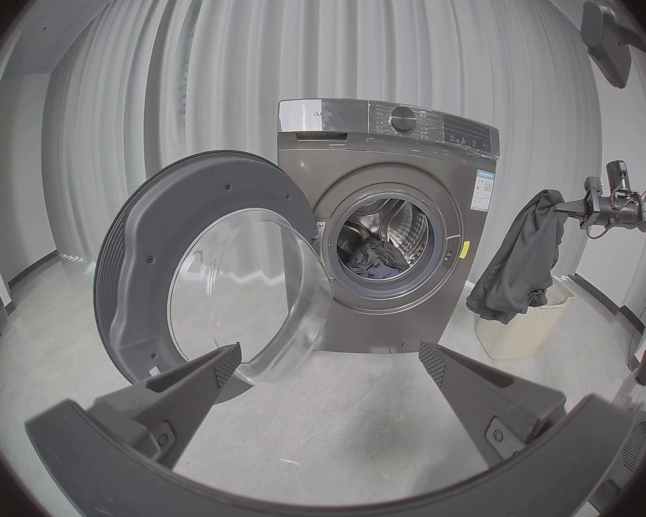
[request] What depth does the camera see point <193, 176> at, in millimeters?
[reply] About 181 millimeters
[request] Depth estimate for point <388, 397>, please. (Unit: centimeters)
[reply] About 55 centimeters
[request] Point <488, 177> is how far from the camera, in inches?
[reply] About 15 inches
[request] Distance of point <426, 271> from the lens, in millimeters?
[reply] About 532 millimeters
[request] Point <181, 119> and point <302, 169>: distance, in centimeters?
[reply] About 94 centimeters
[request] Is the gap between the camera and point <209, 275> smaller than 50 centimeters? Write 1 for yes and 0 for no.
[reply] 1
